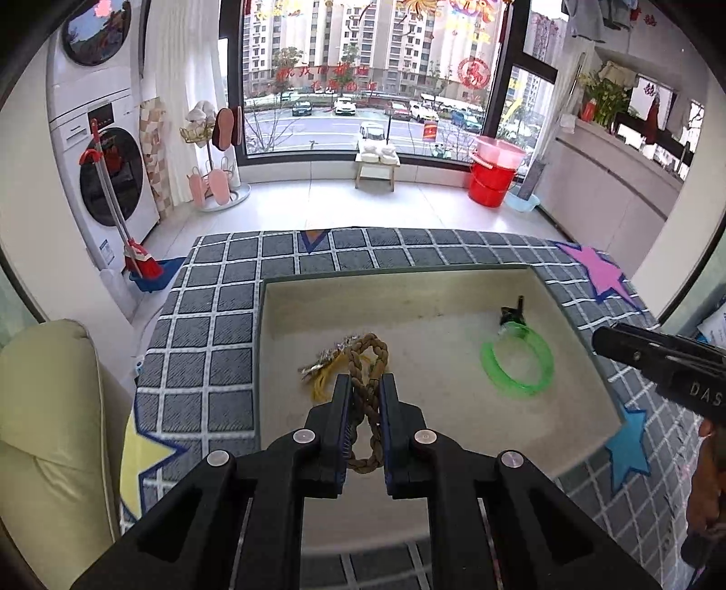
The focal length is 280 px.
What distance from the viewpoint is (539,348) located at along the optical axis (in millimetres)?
232

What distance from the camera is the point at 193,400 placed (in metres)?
0.182

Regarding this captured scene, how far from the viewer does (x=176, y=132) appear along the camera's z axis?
1085mm

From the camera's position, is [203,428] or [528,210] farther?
[528,210]

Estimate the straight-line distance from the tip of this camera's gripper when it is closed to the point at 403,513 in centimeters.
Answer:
10.0

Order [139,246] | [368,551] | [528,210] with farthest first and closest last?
[528,210] → [139,246] → [368,551]

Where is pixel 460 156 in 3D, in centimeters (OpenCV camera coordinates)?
(69.3, -112.9, 175.2)

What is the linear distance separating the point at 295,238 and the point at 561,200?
6.655ft

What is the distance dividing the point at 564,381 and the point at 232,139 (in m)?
1.699

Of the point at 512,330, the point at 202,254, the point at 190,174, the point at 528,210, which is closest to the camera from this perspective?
the point at 512,330

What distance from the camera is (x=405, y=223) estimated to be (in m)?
1.433

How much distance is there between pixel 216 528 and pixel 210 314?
23.4 cm

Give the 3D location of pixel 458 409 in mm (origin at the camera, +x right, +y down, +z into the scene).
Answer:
(71, 76, 198)

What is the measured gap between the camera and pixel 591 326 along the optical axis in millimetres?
276

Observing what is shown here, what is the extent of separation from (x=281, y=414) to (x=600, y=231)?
1924 mm

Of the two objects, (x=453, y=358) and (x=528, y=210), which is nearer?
(x=453, y=358)

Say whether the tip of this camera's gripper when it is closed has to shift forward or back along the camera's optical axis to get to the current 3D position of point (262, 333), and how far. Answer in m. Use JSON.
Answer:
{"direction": "forward", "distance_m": 0.070}

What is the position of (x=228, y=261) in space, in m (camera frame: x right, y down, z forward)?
(-0.158, -0.057, 0.291)

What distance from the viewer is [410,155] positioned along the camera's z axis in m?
1.701

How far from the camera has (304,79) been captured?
1278mm

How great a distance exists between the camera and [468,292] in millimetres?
278

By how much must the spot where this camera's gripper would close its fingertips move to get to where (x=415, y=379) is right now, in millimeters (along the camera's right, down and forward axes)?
(39, 20, 83)

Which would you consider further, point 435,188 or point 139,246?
point 435,188

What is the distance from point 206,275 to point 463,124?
2.031 metres

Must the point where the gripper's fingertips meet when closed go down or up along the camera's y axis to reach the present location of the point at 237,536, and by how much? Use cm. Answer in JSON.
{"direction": "down", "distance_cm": 2.2}

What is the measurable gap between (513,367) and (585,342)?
0.286ft

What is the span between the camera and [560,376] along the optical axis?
22.3 centimetres
